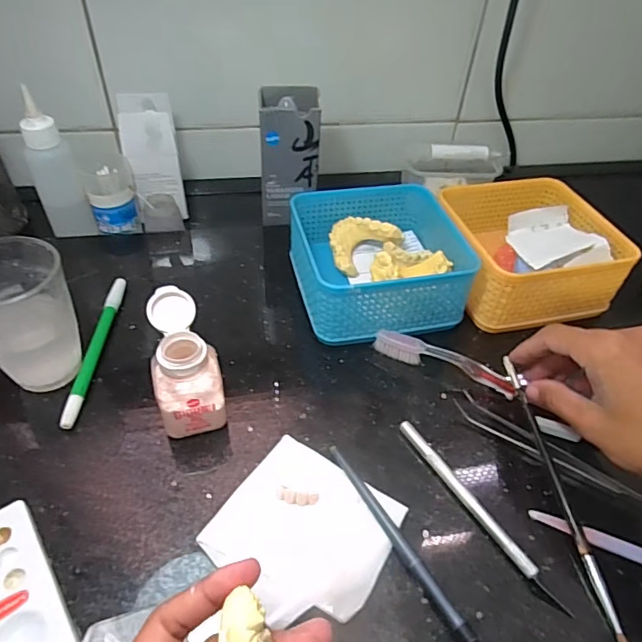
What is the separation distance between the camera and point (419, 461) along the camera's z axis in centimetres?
33.6

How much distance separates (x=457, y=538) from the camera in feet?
0.981

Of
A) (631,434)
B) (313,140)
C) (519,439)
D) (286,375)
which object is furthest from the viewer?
(313,140)

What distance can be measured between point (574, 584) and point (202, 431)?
240 mm

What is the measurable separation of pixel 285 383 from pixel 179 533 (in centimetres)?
12.5

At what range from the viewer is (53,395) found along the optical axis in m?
0.357

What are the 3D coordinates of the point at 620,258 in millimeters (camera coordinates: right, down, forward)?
(250, -53, 422)

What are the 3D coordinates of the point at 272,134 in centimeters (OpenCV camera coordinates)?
(-4.4, -16.6, 45.1)

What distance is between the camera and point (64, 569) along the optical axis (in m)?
0.277

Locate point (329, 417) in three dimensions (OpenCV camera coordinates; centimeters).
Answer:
(0.6, 6.8, 35.6)

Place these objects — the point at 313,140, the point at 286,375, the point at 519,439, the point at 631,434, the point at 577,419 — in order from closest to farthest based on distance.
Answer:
the point at 631,434, the point at 577,419, the point at 519,439, the point at 286,375, the point at 313,140

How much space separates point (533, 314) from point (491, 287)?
0.159 ft

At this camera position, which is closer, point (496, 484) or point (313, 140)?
point (496, 484)

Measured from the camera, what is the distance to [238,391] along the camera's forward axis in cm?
36.8

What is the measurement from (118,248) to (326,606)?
41.3cm

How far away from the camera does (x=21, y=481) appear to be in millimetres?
314

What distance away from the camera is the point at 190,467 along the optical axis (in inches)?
12.78

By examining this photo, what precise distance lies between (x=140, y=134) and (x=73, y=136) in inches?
2.30

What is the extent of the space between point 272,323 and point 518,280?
0.196m

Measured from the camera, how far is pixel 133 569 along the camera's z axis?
0.281 meters

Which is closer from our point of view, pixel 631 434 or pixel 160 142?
pixel 631 434

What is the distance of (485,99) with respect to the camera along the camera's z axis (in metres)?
0.588

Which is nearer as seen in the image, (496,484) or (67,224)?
(496,484)
